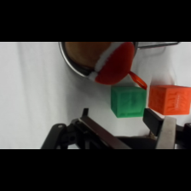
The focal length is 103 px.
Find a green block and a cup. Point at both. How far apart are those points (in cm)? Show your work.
Green block: at (128, 101), depth ≈ 19.8 cm
Cup: at (77, 64), depth ≈ 17.0 cm
Offset in the image plane ≈ 11.2 cm
Depth offset = 19.8 - 17.0 = 2.8 cm
Straight-line distance = √(offset in the image plane² + depth offset²) = √(11.2² + 2.8²) = 11.5 cm
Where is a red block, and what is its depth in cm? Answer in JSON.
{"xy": [170, 99], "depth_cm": 18.6}
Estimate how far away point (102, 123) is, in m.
0.245
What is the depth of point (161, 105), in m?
0.195
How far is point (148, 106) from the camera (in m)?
0.235
